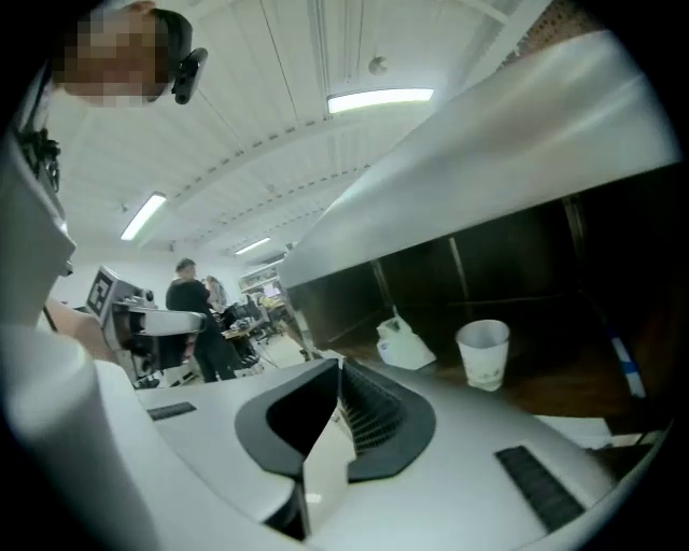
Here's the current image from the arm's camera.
nearer item, point (389, 279) vs point (382, 128)	Point (389, 279).
3D distance between point (424, 348) and the white bag located at (405, 347)	39 mm.
farther of point (435, 309) and the white bag located at (405, 347)	Point (435, 309).
deeper of point (198, 251) and point (424, 348)	Point (198, 251).
estimated depth of point (207, 359)	1027 mm.
depth at point (417, 352)	262 mm.
3D dist point (435, 309) to point (207, 359)	1668 mm.
